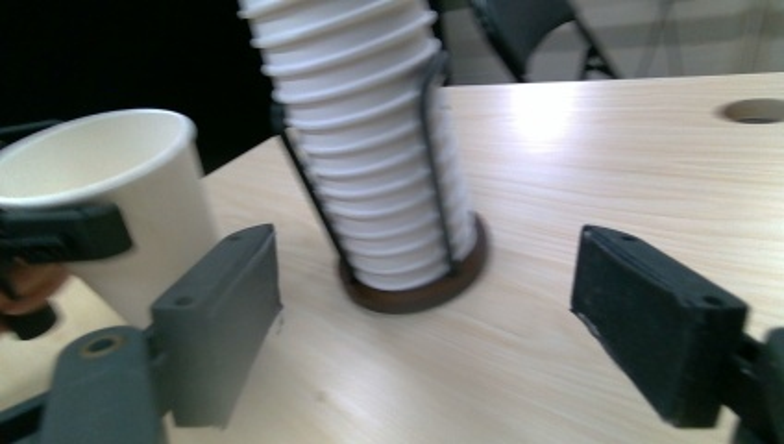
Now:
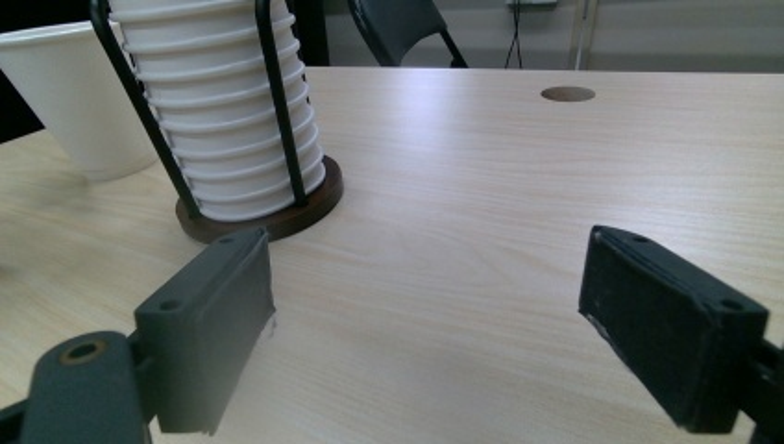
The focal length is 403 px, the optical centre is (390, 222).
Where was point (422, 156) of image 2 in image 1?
[573, 206]
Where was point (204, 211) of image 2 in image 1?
[363, 280]
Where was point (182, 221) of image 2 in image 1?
[342, 281]
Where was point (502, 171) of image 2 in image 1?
[674, 230]
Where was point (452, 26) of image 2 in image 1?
[583, 5]
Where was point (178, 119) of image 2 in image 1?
[345, 206]
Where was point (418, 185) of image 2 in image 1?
[573, 247]
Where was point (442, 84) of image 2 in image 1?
[587, 103]
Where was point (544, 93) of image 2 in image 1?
[720, 112]
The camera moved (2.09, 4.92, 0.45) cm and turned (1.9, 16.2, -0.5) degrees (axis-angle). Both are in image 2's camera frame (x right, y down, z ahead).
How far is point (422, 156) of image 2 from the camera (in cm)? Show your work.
In image 1: (573, 206)
Lens distortion: small
Corrected for the turn = (573, 206) rotated by (-1.9, -16.2, 0.5) degrees = (448, 221)
Shift in y = 221 - 156 = 65 px
Pixels from centre = 221 - 222 = -1 px
Depth = (focal length × move down - pixels from centre × move ahead) / shift = (403 × 4.92 - (-1) × 0.45) / 65 = (1982.76 - (-0.45)) / 65 = 1983.21 / 65 = 30.5 cm
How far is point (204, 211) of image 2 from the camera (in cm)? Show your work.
In image 1: (363, 280)
Lens distortion: small
Corrected for the turn = (363, 280) rotated by (-1.9, -16.2, 0.5) degrees = (242, 297)
Shift in y = 297 - 211 = 86 px
Pixels from centre = 297 - 222 = 75 px
Depth = (focal length × move down - pixels from centre × move ahead) / shift = (403 × 4.92 - 75 × 0.45) / 86 = (1982.76 - 33.75) / 86 = 1949.01 / 86 = 22.7 cm
